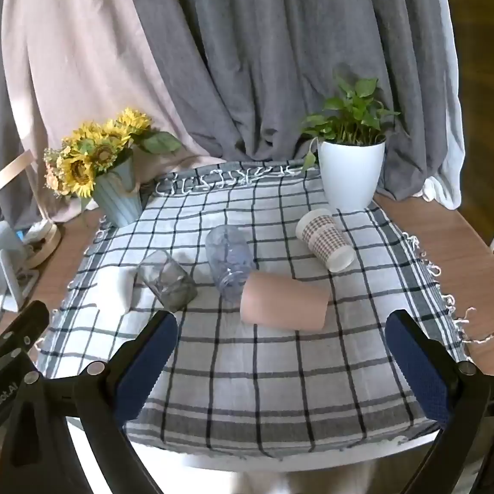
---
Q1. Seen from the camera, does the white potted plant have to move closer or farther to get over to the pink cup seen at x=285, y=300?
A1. Closer

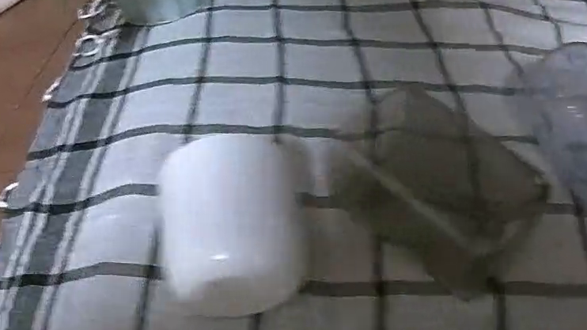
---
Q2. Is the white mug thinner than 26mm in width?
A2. No

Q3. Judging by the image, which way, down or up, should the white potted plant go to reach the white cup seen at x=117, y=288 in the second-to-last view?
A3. Down

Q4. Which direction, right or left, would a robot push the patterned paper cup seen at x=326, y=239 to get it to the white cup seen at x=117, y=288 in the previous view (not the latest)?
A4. Left

